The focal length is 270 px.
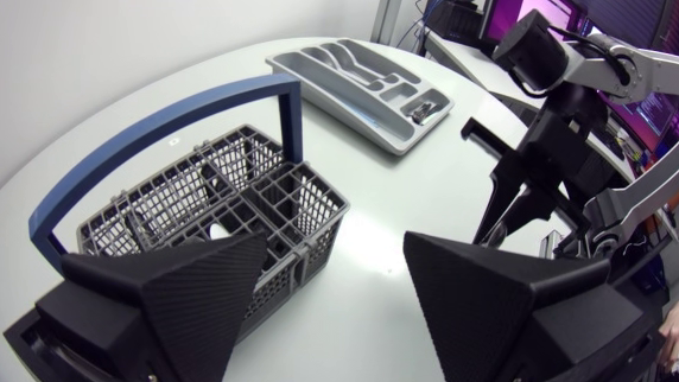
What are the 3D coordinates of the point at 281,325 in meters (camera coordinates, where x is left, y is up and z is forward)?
(0.061, -0.145, 0.259)

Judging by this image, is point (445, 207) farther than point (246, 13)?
No

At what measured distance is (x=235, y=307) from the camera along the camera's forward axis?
0.085 metres

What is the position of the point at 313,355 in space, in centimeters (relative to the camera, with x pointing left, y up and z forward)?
(2.6, -17.3, 24.4)

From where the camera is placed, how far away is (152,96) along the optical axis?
468 millimetres

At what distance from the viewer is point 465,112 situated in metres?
0.622

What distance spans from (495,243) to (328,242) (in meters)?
0.152

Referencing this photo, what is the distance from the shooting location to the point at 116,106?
433 mm

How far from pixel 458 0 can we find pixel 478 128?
1.191m

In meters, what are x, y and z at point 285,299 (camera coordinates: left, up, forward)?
(0.056, -0.114, 0.262)

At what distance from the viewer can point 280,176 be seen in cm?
24.3

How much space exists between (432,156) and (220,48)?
62.8 cm

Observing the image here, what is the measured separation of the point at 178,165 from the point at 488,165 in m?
0.534

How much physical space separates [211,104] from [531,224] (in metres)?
0.523

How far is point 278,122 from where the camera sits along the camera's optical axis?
46.8cm

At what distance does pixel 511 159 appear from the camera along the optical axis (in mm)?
200

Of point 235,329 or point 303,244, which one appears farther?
point 303,244

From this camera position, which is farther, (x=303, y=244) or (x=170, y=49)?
(x=170, y=49)

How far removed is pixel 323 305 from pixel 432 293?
219mm

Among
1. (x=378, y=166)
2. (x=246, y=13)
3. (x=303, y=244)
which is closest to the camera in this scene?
(x=303, y=244)

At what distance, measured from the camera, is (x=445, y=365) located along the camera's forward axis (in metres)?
0.075

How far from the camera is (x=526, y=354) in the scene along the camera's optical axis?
41mm

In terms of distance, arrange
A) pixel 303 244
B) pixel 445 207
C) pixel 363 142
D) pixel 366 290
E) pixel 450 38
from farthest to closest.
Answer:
pixel 450 38 > pixel 363 142 > pixel 445 207 > pixel 366 290 > pixel 303 244
